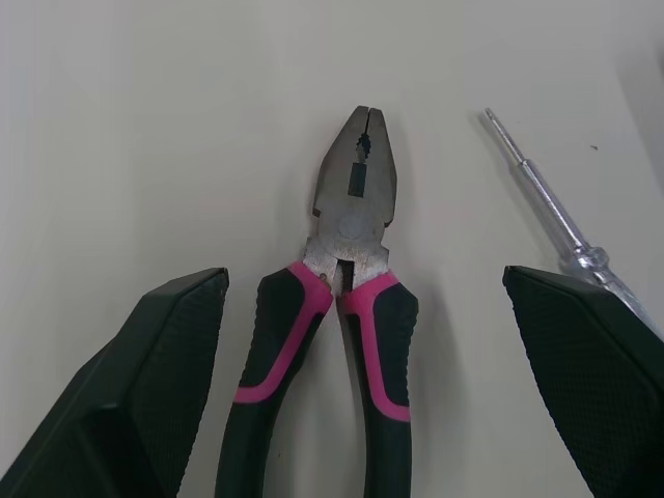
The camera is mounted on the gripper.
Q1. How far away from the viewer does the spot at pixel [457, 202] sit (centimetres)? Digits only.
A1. 14.1

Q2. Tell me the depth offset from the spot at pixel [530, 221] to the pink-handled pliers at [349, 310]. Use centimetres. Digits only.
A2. -2.3

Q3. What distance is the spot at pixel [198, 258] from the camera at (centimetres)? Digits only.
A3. 12.4

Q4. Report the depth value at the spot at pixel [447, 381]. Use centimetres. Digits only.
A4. 12.4

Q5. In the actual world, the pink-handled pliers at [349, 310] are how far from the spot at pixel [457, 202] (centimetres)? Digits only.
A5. 5.6

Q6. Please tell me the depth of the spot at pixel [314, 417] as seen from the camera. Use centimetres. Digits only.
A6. 11.6

